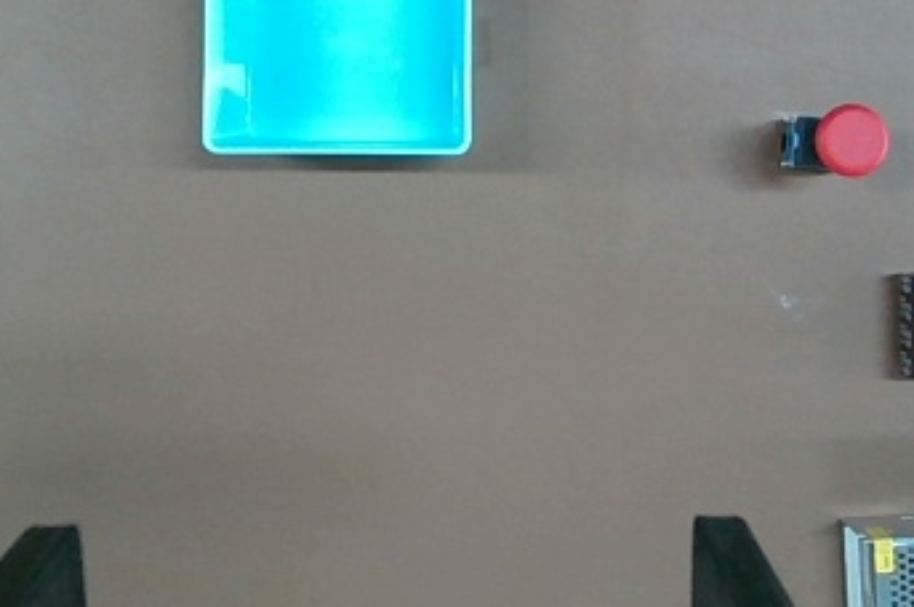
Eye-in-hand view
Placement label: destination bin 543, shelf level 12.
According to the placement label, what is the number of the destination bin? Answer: Bin 543.
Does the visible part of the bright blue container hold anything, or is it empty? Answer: It is empty.
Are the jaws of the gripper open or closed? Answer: The jaws are open.
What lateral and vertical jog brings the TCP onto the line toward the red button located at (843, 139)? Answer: right 21.5 centimetres and up 3.6 centimetres
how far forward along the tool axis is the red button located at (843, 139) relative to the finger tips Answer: 39.0 centimetres
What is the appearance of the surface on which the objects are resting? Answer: A plain, flat, greyish-brown surface.
